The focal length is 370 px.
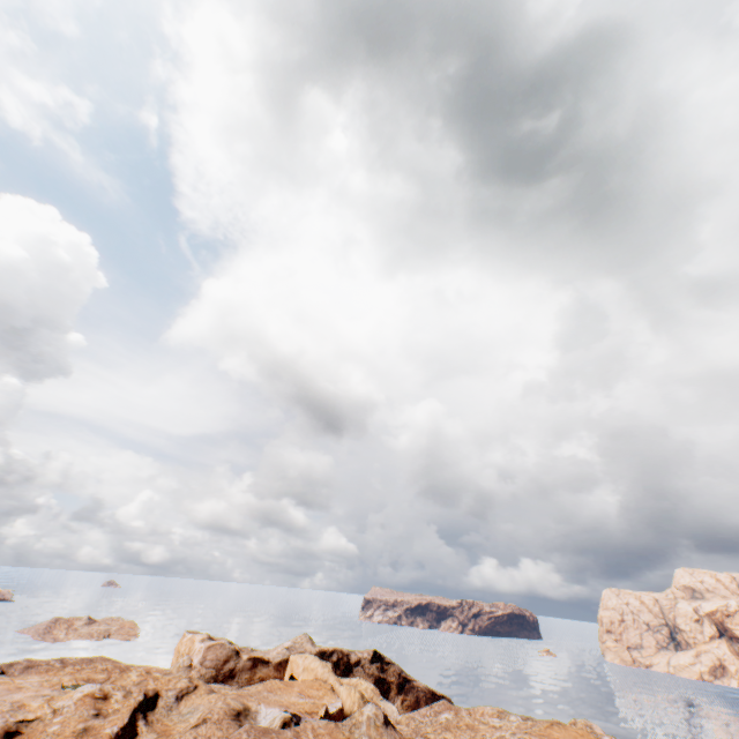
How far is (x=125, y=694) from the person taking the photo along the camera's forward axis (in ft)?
115

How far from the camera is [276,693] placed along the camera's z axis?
46.8 m

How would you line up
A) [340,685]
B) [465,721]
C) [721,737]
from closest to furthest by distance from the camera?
1. [465,721]
2. [340,685]
3. [721,737]

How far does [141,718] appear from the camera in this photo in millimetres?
32812

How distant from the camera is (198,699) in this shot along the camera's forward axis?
124 ft

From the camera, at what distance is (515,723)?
38000 millimetres

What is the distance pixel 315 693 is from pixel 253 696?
54.6 ft

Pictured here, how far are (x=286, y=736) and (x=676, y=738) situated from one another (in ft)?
302

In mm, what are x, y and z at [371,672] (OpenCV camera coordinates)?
(328, 57371, 69938)

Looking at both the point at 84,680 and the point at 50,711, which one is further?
the point at 84,680

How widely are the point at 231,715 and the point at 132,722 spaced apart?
861 cm

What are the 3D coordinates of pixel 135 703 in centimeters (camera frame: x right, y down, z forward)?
(-2120, 3031, 3350)

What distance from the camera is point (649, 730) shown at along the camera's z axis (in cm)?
7612

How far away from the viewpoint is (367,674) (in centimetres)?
6938

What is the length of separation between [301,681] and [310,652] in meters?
17.3

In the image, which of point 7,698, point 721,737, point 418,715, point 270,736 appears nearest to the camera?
point 270,736

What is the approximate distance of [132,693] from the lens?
35562 millimetres

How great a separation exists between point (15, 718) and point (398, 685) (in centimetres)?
6320

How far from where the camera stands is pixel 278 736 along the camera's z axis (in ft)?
92.4

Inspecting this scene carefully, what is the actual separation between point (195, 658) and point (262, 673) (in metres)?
10.8

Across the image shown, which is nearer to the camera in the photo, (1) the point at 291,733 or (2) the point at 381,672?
(1) the point at 291,733

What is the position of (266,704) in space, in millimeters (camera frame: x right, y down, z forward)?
(-9614, 31206, 34375)

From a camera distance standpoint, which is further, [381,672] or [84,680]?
[381,672]
